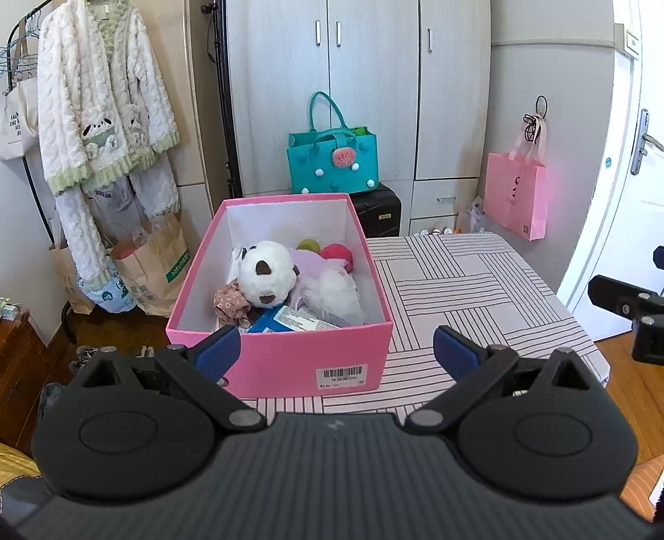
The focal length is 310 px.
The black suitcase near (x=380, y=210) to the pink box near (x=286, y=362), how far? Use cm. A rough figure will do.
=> 85 centimeters
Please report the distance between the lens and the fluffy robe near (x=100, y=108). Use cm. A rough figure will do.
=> 61 centimeters
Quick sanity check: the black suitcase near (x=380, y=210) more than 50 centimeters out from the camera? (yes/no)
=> yes
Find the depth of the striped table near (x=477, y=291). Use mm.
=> 453 millimeters
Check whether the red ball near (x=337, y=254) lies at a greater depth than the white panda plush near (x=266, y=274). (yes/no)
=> yes
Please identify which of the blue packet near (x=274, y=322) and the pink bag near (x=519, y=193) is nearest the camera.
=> the blue packet
